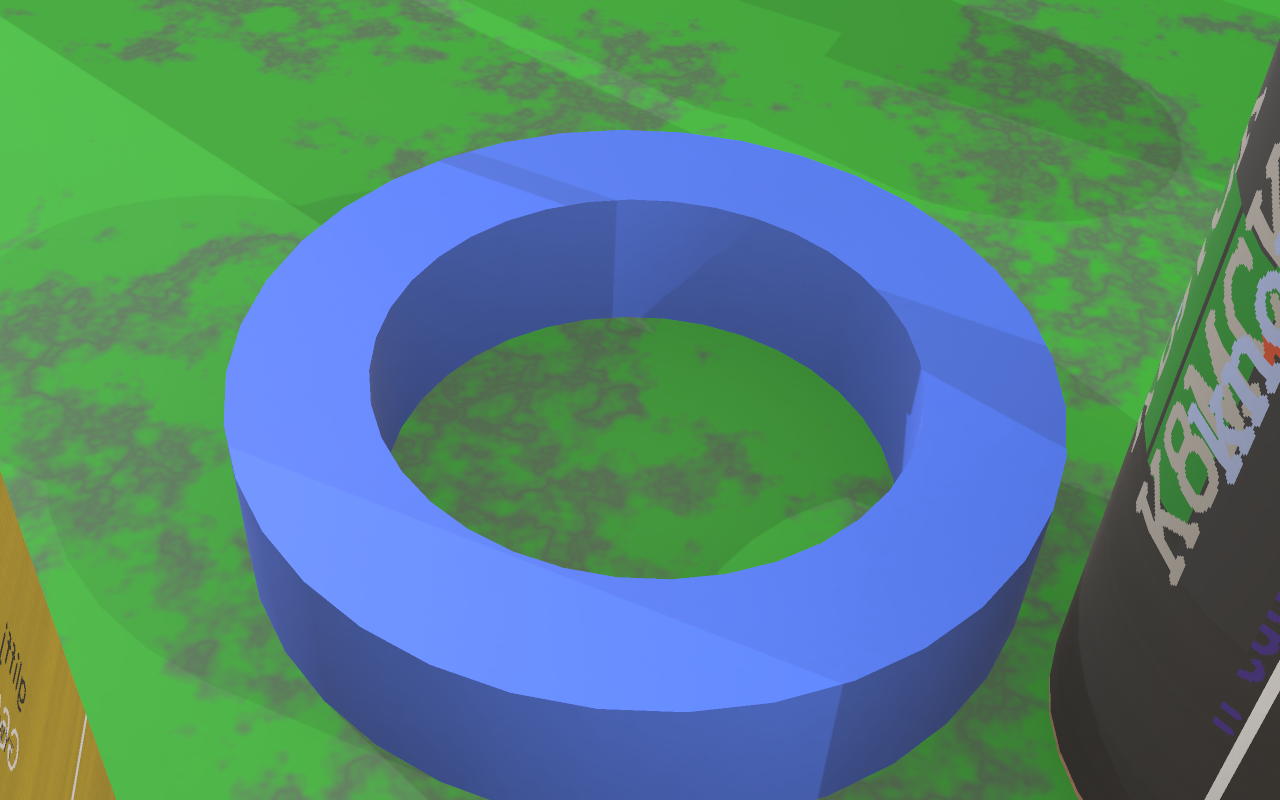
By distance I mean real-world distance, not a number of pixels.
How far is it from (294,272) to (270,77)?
95mm

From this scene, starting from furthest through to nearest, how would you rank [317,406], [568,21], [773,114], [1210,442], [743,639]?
[568,21] > [773,114] > [317,406] > [743,639] > [1210,442]

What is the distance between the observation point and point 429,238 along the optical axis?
23.2 centimetres

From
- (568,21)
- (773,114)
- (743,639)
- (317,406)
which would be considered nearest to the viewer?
(743,639)

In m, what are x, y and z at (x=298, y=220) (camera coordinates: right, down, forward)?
(-0.060, -0.032, 0.273)

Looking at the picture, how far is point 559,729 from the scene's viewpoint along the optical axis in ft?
0.580

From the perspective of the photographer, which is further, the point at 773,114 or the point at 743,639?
the point at 773,114

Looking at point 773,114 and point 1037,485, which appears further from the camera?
point 773,114

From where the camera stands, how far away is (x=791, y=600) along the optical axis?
185mm

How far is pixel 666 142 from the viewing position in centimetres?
25.3

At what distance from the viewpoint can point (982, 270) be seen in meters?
0.232

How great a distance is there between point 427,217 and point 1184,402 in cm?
12.1

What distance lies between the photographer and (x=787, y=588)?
0.186m

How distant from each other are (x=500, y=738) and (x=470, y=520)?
49 mm

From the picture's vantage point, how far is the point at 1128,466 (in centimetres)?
17.4

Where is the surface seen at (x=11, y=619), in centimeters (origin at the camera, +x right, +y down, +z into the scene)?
(-4.9, 1.7, 12.1)

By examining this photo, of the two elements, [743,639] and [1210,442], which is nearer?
[1210,442]

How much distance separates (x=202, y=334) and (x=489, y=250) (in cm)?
5.1

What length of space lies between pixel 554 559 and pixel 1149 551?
0.086 meters

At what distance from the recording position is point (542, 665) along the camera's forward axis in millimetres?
176

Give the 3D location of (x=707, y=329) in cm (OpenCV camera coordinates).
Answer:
(1.1, -1.2, 25.6)

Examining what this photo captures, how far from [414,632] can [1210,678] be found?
0.087 meters

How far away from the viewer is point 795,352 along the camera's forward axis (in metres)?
0.250
